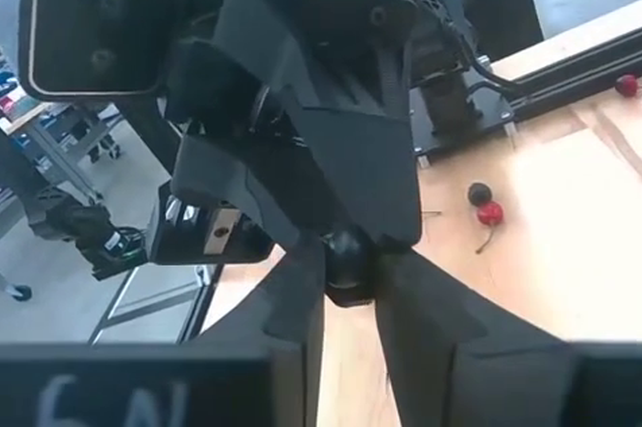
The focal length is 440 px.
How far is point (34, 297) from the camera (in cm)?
285.6
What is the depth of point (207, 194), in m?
0.156
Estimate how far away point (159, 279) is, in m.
2.222
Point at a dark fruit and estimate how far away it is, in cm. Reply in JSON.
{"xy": [345, 263], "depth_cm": 10.2}
